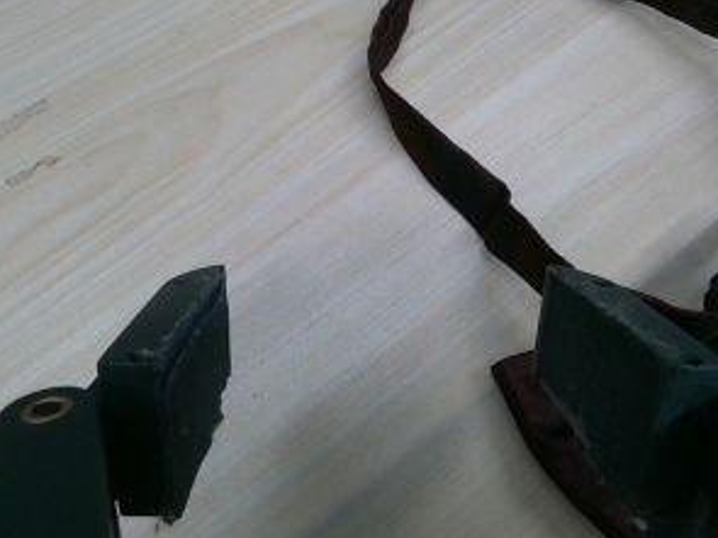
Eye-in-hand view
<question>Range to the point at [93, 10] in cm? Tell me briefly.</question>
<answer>20.1 centimetres or so.</answer>
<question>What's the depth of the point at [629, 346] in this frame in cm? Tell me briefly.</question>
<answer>7.6 centimetres or so.</answer>
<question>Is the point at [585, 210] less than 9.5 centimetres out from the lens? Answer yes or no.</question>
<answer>no</answer>
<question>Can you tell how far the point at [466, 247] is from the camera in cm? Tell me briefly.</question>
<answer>14.8 centimetres or so.</answer>
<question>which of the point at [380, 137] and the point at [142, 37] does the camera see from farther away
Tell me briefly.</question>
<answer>The farther one is the point at [142, 37].</answer>
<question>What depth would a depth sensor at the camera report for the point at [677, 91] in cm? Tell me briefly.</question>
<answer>I'd say 16.8 centimetres.</answer>
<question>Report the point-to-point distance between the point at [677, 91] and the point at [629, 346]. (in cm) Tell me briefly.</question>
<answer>Close to 12.9 centimetres.</answer>
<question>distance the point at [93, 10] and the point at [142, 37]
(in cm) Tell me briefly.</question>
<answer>I'd say 2.9 centimetres.</answer>
